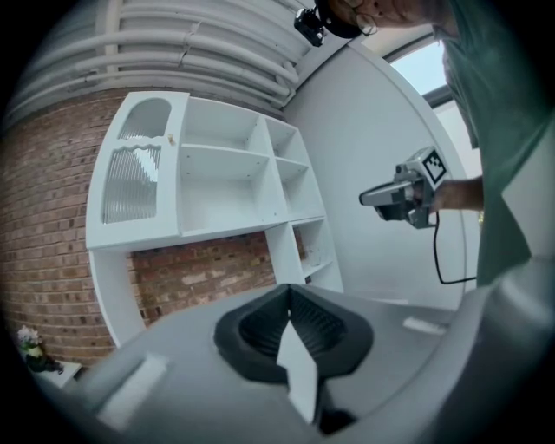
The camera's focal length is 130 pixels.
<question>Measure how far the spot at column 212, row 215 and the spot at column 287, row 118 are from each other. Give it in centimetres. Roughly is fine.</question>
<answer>142</answer>
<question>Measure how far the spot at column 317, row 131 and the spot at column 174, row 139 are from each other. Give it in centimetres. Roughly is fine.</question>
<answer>113</answer>
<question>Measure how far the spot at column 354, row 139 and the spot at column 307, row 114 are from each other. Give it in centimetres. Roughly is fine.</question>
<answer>61</answer>
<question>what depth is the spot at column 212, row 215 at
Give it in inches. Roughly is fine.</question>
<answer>24</answer>
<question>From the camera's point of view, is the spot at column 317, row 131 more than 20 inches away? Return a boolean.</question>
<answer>True</answer>
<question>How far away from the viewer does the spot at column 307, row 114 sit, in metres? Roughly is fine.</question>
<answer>1.09</answer>
